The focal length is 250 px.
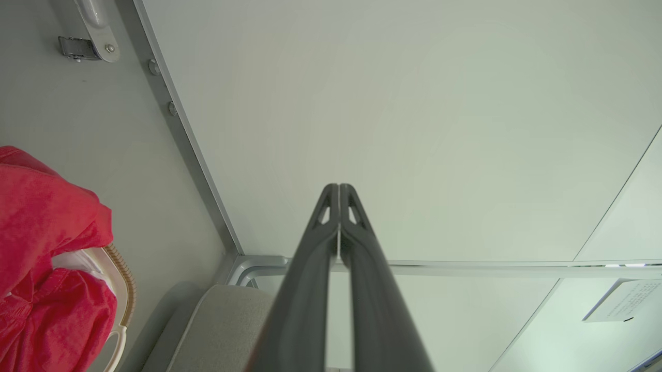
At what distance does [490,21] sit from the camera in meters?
0.45

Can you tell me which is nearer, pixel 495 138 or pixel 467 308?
pixel 495 138

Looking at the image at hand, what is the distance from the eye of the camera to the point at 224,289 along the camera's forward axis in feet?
2.25

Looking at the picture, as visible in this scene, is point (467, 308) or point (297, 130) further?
point (467, 308)

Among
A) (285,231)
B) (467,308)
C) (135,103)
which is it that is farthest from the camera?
(467,308)

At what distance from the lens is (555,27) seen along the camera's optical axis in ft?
1.42

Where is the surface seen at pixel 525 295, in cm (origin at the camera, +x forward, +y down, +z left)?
(89.9, 43.5, -71.4)

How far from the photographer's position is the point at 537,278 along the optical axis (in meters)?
0.85

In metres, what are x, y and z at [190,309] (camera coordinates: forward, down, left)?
(0.675, 0.364, 0.390)

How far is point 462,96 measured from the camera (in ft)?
1.72

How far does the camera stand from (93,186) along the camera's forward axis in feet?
1.52

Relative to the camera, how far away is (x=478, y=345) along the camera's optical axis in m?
1.10

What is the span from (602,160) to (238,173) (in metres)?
0.90

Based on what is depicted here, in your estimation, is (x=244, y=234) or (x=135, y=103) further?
(x=244, y=234)

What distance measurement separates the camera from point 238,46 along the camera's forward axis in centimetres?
52.1

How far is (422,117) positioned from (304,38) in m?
0.30

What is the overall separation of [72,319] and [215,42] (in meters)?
0.53

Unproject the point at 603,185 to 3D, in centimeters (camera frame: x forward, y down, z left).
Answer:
(59.6, 2.0, -67.9)

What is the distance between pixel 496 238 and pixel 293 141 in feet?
2.16

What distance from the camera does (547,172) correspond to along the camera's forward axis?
1.954 feet

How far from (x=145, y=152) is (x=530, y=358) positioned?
1772 millimetres

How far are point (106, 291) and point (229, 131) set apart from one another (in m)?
0.41

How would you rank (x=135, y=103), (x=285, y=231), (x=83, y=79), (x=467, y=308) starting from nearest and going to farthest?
(x=83, y=79)
(x=135, y=103)
(x=285, y=231)
(x=467, y=308)
